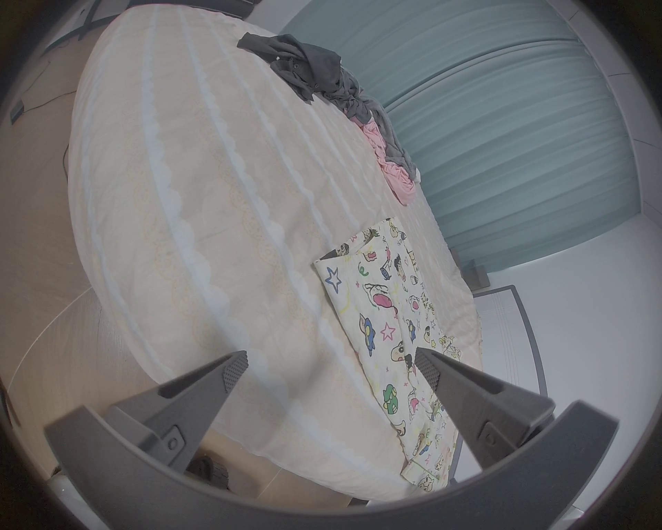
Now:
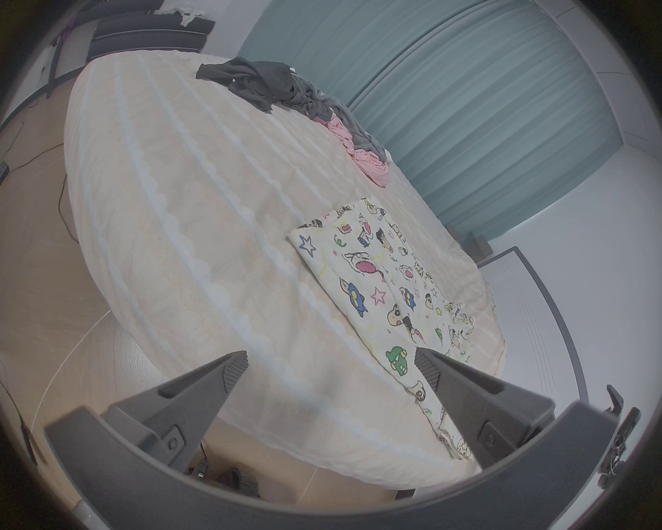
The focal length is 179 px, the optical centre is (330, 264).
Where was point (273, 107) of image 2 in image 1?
[314, 97]
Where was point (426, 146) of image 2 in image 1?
[450, 167]
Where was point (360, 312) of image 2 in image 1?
[370, 350]
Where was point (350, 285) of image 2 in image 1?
[366, 320]
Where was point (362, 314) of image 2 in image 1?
[371, 352]
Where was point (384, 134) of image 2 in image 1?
[410, 146]
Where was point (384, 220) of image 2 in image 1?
[403, 245]
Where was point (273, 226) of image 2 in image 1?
[301, 249]
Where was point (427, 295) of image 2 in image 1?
[427, 328]
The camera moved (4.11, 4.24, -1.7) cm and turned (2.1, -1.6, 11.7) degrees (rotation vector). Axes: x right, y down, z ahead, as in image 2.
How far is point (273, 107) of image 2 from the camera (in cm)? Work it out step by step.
Same point in image 1: (314, 97)
Lens distortion: too large to triangulate
Estimated depth ≈ 38.0 cm
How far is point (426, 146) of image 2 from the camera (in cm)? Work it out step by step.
Same point in image 1: (450, 167)
Lens distortion: too large to triangulate
Estimated depth ≈ 117.3 cm
